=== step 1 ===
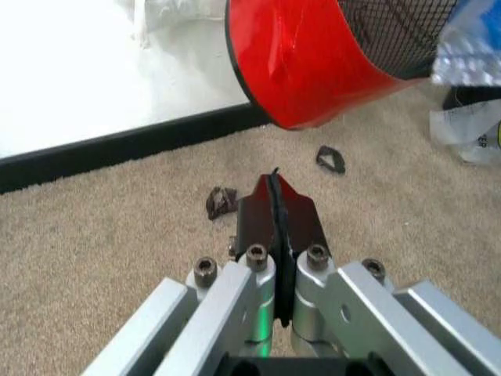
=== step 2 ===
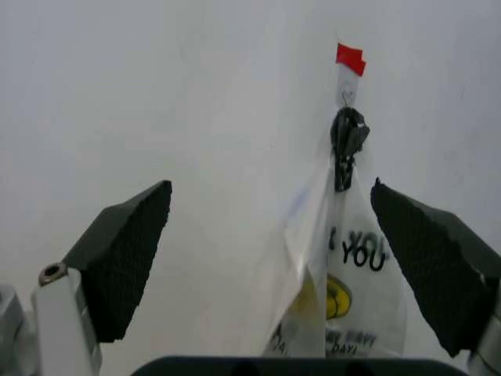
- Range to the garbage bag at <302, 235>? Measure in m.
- approx. 0.399 meters
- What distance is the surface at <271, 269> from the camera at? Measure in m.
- approx. 0.459 meters
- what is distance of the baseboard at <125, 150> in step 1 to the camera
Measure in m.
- approx. 0.476 meters
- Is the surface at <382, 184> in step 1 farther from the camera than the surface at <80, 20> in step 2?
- yes
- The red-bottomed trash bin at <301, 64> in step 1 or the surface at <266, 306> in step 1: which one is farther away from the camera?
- the red-bottomed trash bin at <301, 64> in step 1
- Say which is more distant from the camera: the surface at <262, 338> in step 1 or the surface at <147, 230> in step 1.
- the surface at <147, 230> in step 1
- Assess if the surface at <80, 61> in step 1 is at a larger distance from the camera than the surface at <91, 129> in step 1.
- no
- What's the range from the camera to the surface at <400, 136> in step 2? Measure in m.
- approx. 0.490 meters
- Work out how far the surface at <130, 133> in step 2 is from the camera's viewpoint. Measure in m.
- approx. 0.380 meters
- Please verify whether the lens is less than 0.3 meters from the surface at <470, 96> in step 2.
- no
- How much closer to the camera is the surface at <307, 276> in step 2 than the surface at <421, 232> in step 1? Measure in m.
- 0.092 meters
